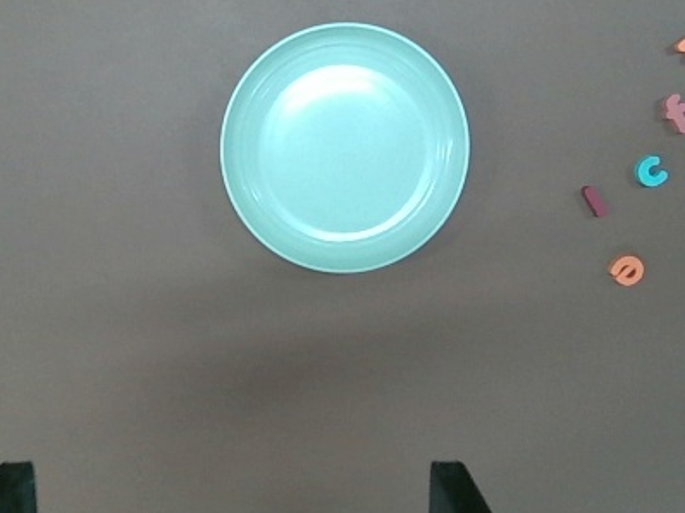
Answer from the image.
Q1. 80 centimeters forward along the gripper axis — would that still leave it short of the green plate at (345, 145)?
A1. No.

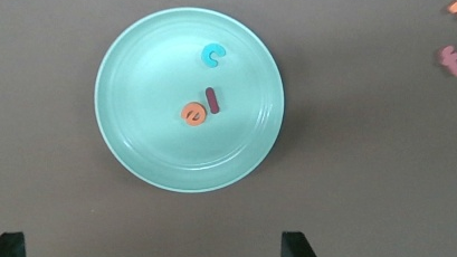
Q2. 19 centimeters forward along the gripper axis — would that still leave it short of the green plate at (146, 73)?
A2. Yes.

